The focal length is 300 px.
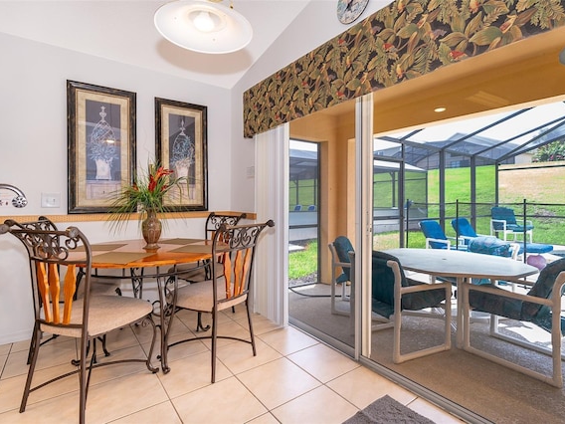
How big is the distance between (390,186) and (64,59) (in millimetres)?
3074

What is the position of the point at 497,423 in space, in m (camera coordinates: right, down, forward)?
(1.13, 1.11, 1.56)

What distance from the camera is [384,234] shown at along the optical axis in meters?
2.45

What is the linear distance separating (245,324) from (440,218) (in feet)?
6.63

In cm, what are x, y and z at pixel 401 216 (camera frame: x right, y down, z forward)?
(104, 4, 260)

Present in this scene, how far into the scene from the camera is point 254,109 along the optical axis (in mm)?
3090

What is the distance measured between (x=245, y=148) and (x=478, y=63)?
2242 mm

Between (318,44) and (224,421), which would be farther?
(318,44)

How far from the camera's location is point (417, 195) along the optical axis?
255cm

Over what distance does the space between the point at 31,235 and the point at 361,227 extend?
2.02 m

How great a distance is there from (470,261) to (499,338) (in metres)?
0.63

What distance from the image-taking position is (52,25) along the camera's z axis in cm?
248

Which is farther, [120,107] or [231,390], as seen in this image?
[120,107]

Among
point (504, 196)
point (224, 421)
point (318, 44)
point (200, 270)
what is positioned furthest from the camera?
point (200, 270)

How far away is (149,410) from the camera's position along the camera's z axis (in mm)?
1684

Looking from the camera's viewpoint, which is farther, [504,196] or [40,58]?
[40,58]

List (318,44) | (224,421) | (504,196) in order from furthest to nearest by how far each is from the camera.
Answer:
(318,44) > (504,196) > (224,421)

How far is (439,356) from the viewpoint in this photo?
218cm

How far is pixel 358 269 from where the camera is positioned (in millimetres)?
2215

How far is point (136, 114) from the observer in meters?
3.01

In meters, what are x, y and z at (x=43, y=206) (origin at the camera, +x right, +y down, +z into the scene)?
(-2.09, -0.05, 2.59)

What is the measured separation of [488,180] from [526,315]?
2.98ft

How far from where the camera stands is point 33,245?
1608 mm
